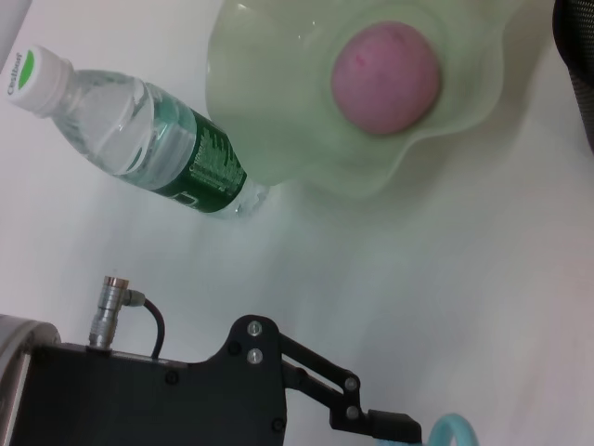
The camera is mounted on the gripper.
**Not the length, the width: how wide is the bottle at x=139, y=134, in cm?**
5.7

